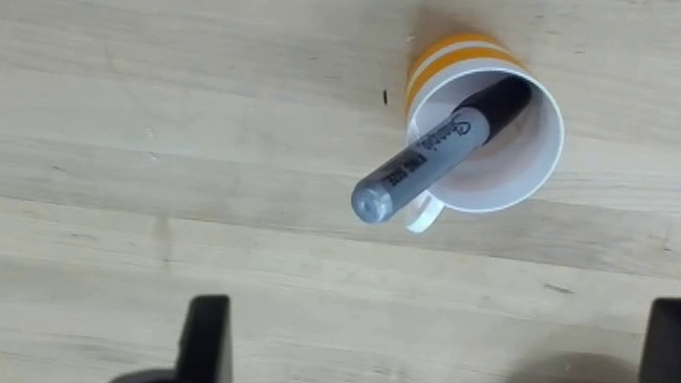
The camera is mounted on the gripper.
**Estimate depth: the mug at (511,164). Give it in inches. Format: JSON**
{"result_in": 15.9}

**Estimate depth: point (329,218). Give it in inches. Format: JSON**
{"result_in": 18.8}

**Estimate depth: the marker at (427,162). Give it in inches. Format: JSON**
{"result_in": 13.7}

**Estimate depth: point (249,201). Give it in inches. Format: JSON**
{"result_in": 18.7}

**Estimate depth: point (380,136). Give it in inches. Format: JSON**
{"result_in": 18.0}

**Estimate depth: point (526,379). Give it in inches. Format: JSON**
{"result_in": 20.6}

